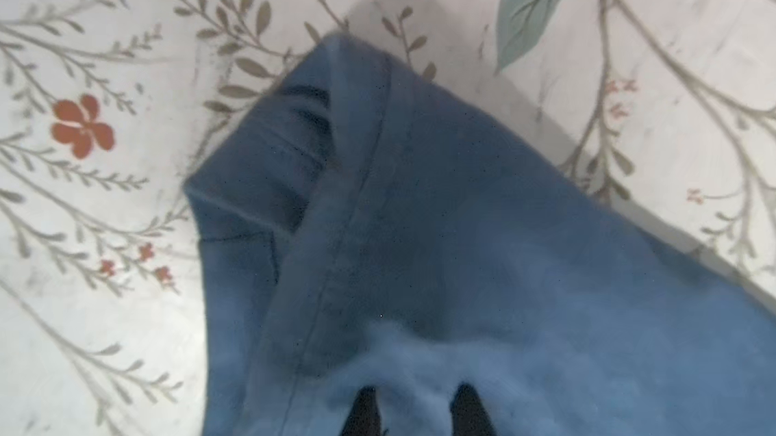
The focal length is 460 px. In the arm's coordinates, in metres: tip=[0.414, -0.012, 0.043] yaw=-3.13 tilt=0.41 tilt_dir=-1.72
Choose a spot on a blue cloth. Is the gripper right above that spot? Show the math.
Blue cloth: pixel (411, 265)
Spot straight below the gripper: (403, 359)
Error right in the image: about 0.001 m
Error up in the image: about 0.023 m
Image right, in the arm's axes = (cos(yaw), sin(yaw)) = (cos(-3.13), sin(-3.13)) = (-1.000, -0.012)
Image up, in the arm's axes = (-sin(yaw), cos(yaw)) = (0.012, -1.000)
Move = error right * image right + error up * image up = 0.001 * (-1.000, -0.012) + 0.023 * (0.012, -1.000) = (-0.001, -0.023) m
New position = tip + move = (0.414, -0.012) + (-0.001, -0.023) = (0.413, -0.035) m
Length of the move = sqrt((-0.001)^2 + (-0.023)^2) = 0.023 m
Lined up (within 0.02 m)? 0.023 >= 0.02, so no
